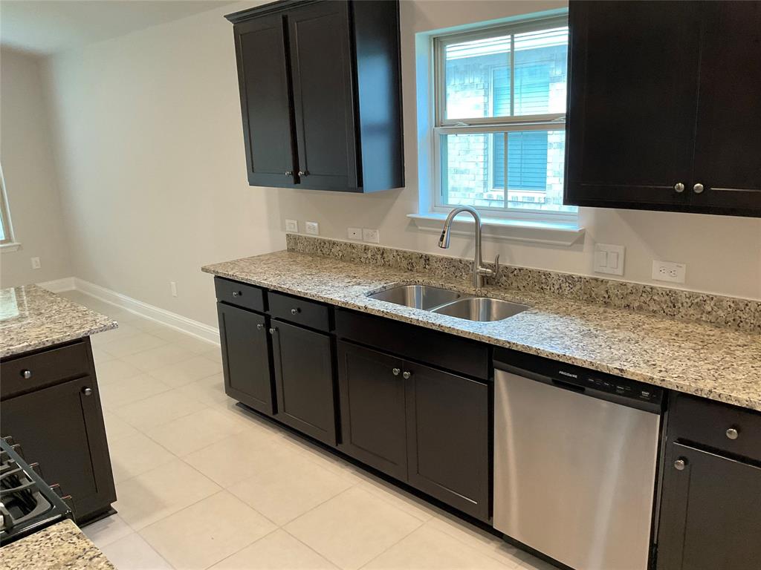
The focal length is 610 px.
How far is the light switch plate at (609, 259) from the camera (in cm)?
249.0
